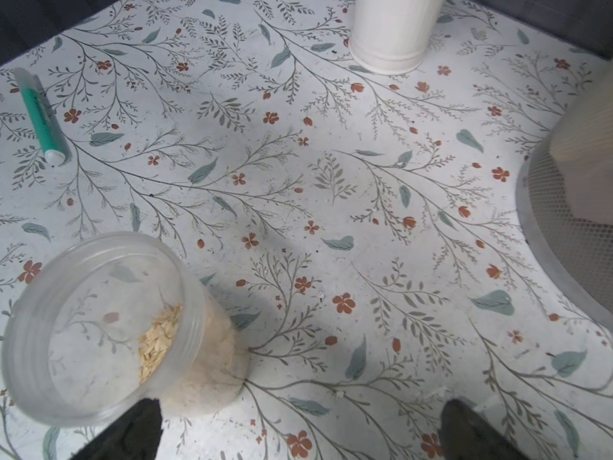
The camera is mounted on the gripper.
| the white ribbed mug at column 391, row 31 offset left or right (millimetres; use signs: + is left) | -87 |
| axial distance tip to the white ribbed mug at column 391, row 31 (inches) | 11.5 |
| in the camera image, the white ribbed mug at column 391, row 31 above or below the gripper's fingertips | above |
